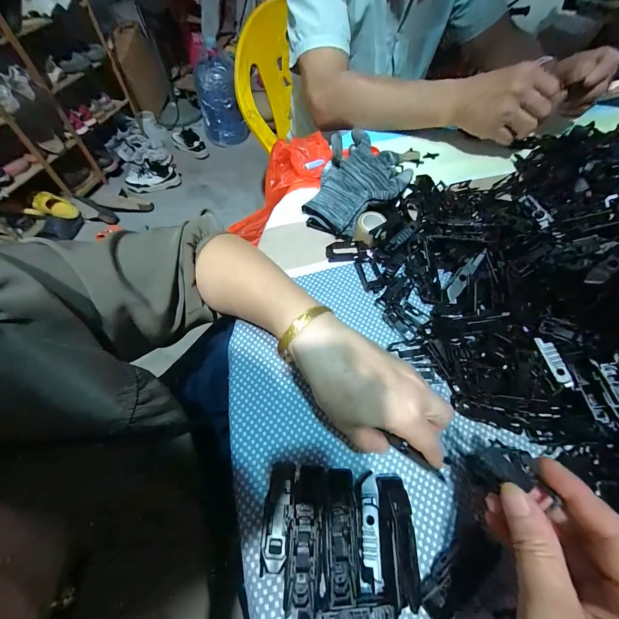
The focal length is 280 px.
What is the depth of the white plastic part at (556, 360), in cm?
23.8
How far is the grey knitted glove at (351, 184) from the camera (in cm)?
36.1
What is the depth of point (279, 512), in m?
0.198
